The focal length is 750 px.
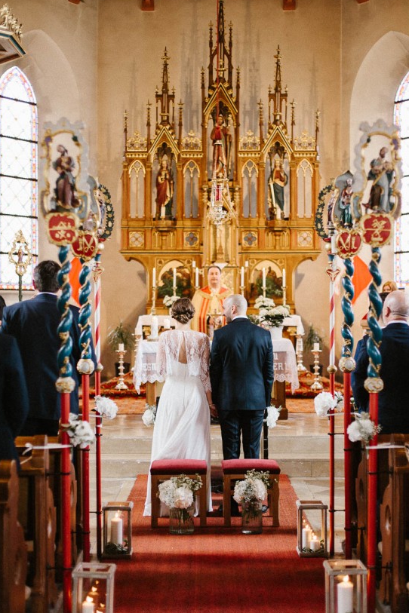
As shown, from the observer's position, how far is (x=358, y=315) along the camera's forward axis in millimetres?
13688

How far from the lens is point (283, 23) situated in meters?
14.6

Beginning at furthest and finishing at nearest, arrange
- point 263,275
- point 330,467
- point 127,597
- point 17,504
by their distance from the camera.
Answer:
point 263,275 > point 330,467 > point 127,597 > point 17,504

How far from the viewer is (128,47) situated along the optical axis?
14.5m

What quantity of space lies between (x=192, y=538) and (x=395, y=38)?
36.3 feet

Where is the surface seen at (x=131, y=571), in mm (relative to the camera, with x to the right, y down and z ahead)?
(-473, 1725, 4838)

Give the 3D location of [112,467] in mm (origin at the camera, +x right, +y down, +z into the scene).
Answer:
(-960, 1690, 7812)

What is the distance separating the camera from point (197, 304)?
946cm

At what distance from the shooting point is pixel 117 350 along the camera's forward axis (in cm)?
1363

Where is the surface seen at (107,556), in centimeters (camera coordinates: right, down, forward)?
(-66, 171, 510)

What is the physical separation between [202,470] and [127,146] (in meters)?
8.24

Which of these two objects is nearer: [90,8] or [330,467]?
[330,467]

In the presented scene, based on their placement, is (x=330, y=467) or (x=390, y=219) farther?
(x=330, y=467)

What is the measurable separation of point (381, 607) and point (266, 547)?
129cm

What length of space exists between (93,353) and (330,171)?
9786 mm

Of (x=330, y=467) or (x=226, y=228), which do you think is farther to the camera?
(x=226, y=228)

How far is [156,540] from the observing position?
18.1 feet

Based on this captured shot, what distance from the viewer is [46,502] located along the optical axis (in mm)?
3975

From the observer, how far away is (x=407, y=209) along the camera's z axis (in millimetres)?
13674

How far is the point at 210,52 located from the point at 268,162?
214 cm

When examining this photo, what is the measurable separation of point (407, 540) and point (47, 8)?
12.3m

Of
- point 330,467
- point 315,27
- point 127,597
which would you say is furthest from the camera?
point 315,27

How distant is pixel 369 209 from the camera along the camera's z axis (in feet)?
13.7
